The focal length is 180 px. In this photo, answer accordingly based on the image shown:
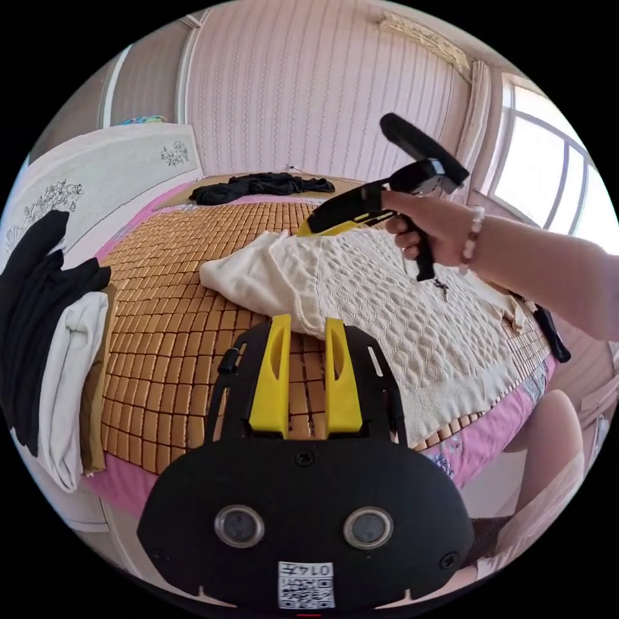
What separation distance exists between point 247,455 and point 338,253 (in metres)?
0.420

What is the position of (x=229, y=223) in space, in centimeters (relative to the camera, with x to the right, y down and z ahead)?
(-26.3, -29.5, 50.0)

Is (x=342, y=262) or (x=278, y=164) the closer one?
(x=342, y=262)

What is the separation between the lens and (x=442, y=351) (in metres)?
0.255

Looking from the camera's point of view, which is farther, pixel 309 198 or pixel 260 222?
pixel 309 198

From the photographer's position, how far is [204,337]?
9.53 inches

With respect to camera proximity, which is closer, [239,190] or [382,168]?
[239,190]

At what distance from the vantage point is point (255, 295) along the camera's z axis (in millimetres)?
272

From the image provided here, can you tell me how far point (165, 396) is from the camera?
0.178 meters

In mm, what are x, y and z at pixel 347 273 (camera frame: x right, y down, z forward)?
(73, -87, 364)

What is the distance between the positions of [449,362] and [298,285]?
29.4cm

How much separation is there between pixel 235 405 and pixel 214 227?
580 millimetres

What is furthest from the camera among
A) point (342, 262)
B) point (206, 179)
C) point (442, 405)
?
point (206, 179)

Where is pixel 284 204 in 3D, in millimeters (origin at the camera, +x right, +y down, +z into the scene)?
(-110, -454, 652)

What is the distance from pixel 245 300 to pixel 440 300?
41.3cm

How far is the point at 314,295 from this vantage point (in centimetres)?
28.5

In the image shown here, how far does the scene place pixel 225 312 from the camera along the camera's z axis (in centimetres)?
27.6

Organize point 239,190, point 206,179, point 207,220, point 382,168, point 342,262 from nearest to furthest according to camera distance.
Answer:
point 342,262 < point 207,220 < point 239,190 < point 206,179 < point 382,168

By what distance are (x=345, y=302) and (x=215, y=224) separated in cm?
49.7

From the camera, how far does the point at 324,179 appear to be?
0.870 meters

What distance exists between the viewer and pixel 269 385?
7.4 cm

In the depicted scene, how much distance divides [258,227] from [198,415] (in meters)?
0.495

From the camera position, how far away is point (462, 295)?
1.270 feet
